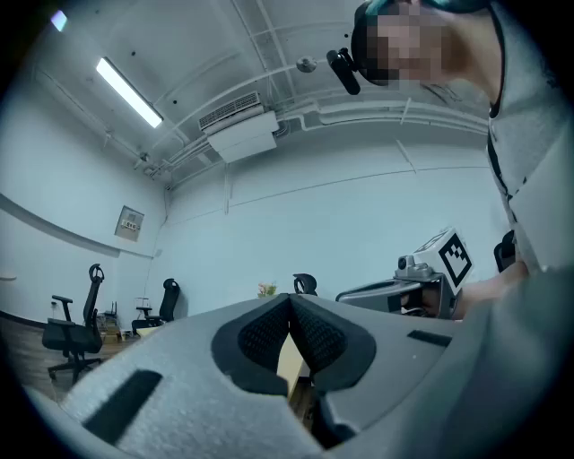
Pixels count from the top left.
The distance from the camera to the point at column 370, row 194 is 138.1 cm.
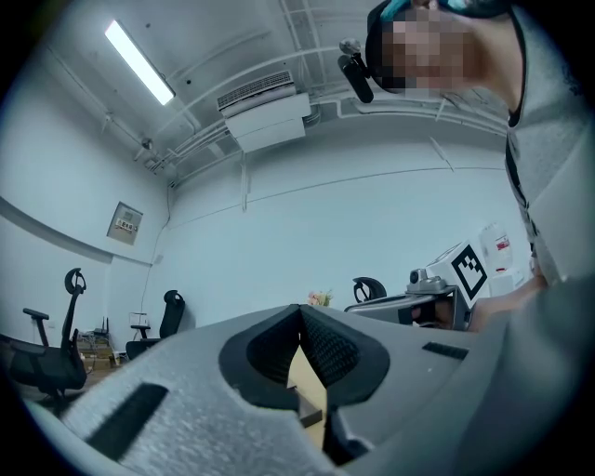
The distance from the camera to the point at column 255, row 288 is 126.8 cm.
